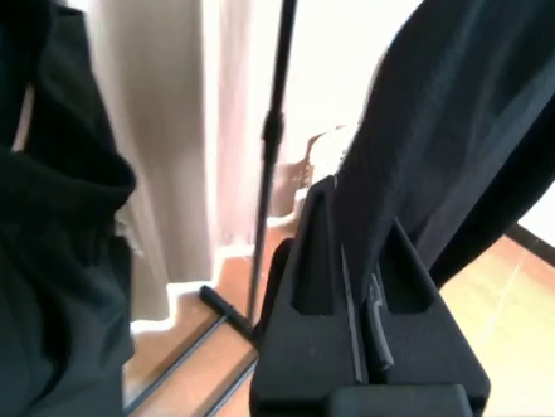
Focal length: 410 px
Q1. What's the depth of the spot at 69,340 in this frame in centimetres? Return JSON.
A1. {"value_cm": 25.3}

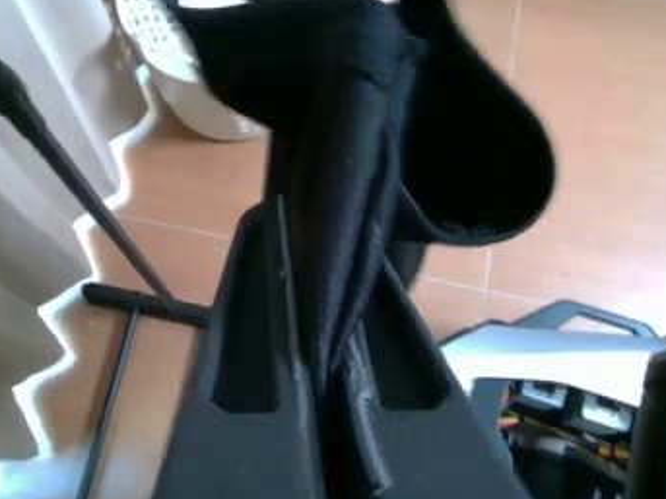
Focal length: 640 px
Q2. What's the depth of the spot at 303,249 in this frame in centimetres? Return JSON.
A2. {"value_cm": 10.9}

